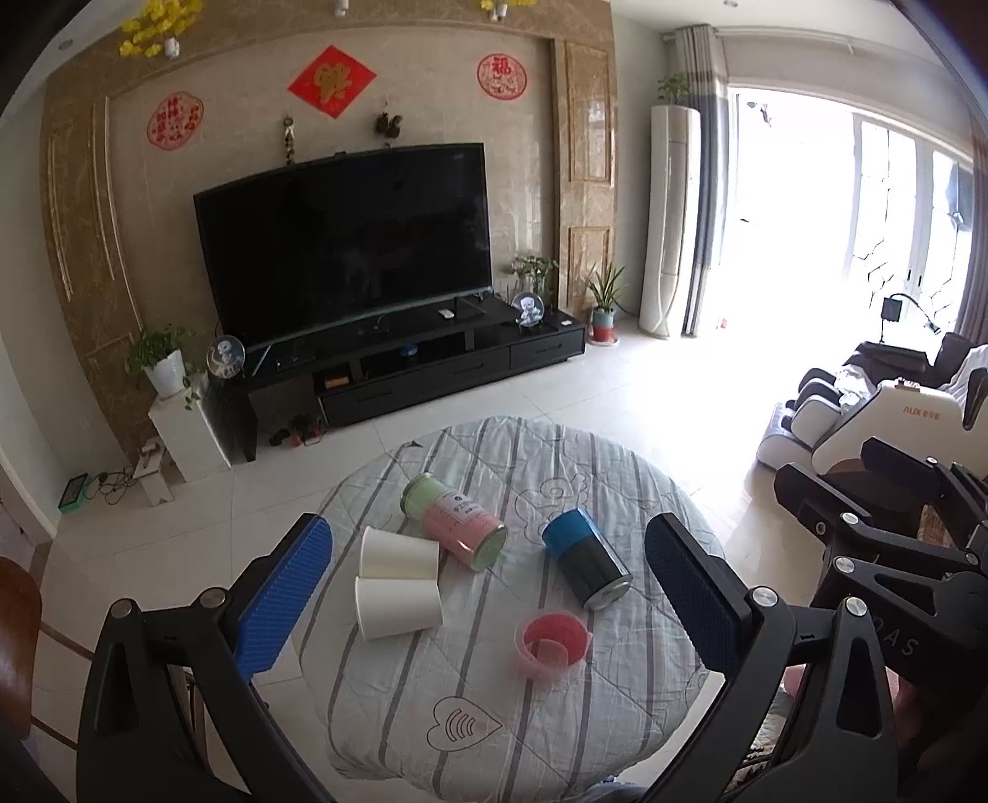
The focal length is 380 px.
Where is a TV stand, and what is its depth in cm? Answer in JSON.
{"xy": [362, 375], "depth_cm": 175.8}
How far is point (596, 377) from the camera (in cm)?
216.9
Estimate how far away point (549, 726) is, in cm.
26.8
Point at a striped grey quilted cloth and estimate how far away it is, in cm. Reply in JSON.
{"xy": [437, 709], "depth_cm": 28.9}
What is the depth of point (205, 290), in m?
1.47
